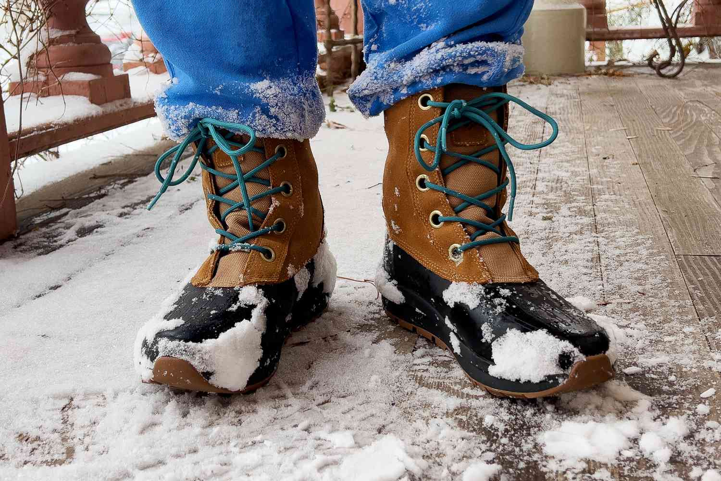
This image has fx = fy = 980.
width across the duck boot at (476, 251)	12.2 cm.
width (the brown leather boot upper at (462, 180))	10.8 cm.
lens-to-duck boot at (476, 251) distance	81.4 cm.
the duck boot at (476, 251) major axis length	27.2 cm.
